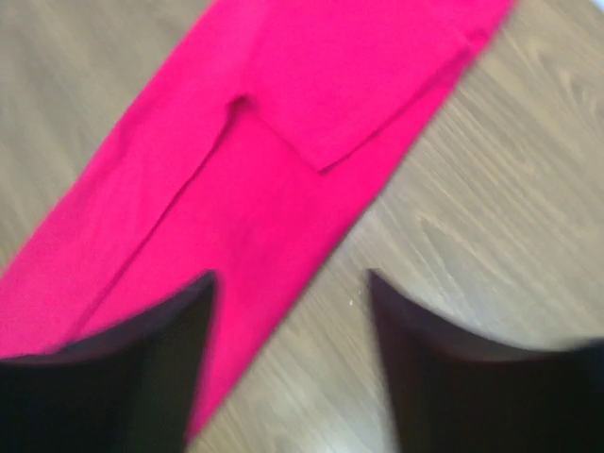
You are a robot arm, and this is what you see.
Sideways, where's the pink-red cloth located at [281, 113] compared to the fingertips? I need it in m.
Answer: 0.013 m to the left
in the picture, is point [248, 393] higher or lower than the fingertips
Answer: lower
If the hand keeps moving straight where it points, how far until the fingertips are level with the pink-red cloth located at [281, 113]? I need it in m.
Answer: 0.222 m
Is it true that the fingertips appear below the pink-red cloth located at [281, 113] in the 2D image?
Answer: yes
